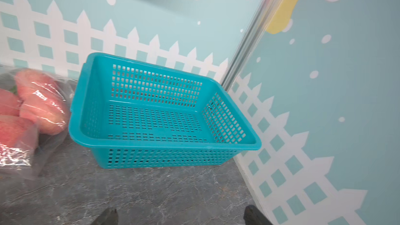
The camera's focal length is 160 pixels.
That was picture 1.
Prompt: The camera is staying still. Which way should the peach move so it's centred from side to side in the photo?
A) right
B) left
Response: A)

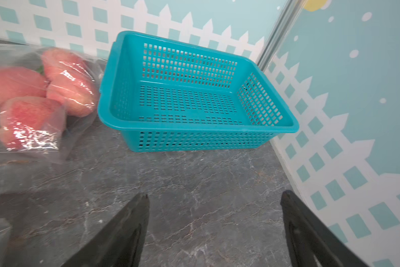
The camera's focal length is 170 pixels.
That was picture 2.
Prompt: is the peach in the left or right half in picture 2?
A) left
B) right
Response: A)

